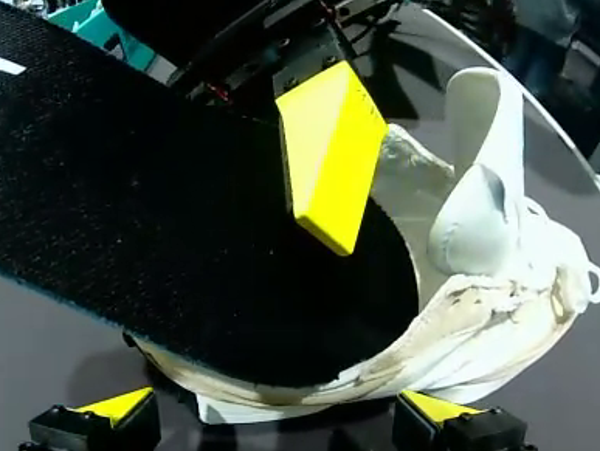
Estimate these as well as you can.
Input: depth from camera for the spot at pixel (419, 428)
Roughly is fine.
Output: 3 inches
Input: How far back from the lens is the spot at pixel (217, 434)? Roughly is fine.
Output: 6 inches
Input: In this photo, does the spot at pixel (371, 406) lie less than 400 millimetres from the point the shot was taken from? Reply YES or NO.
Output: YES
